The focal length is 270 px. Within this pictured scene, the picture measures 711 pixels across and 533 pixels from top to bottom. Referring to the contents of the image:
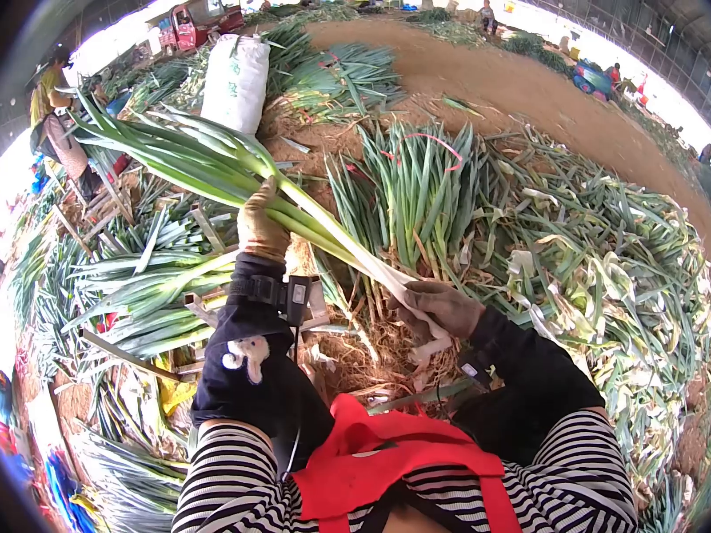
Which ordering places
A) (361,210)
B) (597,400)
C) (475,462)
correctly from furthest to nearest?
(361,210), (597,400), (475,462)

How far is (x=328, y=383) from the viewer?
802 millimetres

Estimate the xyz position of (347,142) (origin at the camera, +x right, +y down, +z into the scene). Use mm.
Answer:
(-53, -674, 1380)

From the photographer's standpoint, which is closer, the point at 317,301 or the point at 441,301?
the point at 441,301

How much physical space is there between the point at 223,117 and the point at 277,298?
1.259 metres

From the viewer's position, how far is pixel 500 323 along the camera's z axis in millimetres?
342

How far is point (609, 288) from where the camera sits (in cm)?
59.8

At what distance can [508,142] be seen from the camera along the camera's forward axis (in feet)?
4.560

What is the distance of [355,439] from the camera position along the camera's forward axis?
0.377 meters

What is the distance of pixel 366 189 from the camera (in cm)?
116.2

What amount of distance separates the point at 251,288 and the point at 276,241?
7.8cm

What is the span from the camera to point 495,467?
0.208 m

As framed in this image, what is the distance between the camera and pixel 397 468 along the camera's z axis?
0.210m

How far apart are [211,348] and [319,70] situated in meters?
1.737

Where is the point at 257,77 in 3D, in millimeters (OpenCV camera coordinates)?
(-556, -1022, 1154)

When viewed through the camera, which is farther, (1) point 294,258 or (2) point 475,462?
(1) point 294,258

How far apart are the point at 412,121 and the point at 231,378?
5.435ft

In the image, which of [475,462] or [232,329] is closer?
[475,462]

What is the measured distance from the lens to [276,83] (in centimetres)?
138.0

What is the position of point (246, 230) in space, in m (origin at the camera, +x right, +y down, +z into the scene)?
(-0.151, -0.050, 0.353)

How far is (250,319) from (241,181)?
0.214m

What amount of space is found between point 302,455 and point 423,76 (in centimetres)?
274.2

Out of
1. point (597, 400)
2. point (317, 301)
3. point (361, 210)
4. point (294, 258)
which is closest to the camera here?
point (597, 400)
